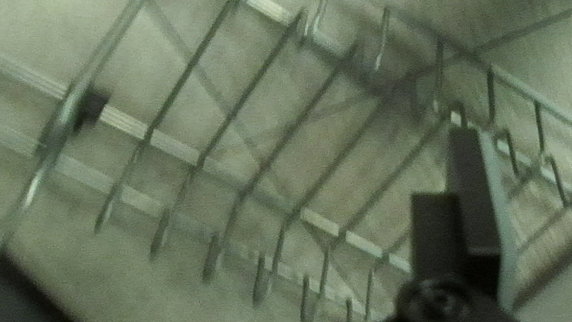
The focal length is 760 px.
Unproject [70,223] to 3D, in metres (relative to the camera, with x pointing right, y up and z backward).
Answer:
(-0.109, -0.033, -0.415)

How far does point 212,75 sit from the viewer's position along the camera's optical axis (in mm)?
351

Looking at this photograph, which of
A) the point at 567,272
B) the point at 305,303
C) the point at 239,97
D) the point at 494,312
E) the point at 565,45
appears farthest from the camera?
the point at 305,303

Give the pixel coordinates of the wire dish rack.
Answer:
(288, 194)

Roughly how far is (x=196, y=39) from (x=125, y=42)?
0.104 feet

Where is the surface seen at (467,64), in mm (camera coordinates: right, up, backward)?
(81, 43, -333)

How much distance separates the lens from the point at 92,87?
0.36 m

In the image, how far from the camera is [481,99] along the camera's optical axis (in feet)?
1.12

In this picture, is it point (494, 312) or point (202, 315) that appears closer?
point (494, 312)

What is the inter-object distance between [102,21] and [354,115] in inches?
4.58

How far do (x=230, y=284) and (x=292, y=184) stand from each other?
80mm

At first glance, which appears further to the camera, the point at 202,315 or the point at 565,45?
the point at 202,315

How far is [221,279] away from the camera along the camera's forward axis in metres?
0.43

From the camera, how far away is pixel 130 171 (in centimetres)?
38.2

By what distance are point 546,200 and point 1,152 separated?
10.50 inches

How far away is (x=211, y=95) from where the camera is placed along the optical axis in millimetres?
357

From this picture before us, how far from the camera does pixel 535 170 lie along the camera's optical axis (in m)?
0.36

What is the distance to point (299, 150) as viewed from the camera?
37.0cm
